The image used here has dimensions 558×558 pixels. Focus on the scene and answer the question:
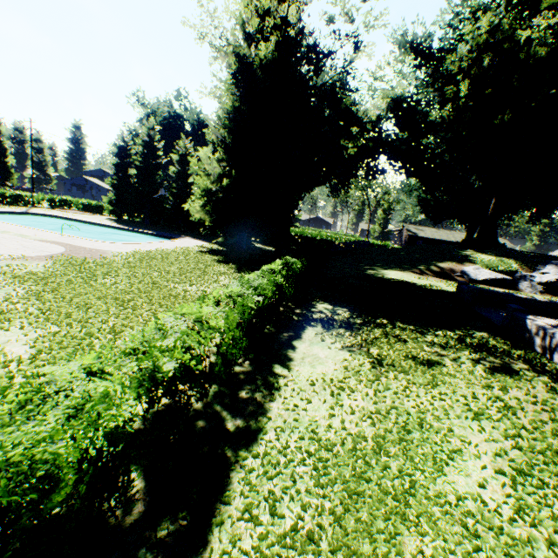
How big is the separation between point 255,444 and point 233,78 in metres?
26.8

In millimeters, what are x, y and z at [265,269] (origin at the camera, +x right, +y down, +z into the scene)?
(-541, -367, 11172)

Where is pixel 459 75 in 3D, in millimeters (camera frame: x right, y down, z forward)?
(20112, -22632, 31016)

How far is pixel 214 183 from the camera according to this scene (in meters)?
25.6

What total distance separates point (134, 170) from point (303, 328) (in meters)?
42.5

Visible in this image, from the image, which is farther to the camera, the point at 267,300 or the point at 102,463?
the point at 267,300

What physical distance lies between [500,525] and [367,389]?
307 cm

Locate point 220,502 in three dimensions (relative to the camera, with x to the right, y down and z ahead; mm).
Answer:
(-759, 2884, 3598)

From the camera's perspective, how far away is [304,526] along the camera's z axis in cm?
338

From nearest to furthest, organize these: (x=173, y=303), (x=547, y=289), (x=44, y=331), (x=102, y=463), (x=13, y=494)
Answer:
(x=13, y=494) < (x=102, y=463) < (x=44, y=331) < (x=173, y=303) < (x=547, y=289)

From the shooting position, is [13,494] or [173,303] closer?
[13,494]

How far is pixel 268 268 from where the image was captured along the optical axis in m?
11.3

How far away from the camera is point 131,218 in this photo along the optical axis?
1722 inches

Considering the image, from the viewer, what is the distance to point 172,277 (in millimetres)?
14430

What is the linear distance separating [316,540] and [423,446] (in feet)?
8.41

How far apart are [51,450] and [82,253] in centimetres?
1788

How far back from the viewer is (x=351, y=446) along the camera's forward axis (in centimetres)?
459

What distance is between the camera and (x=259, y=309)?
8.10 meters

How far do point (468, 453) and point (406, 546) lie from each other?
7.12 ft

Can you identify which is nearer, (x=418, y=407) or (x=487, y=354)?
(x=418, y=407)

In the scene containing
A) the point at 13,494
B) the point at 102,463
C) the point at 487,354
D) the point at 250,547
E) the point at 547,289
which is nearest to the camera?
the point at 13,494

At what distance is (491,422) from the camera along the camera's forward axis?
5.11 metres

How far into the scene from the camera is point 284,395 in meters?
6.01
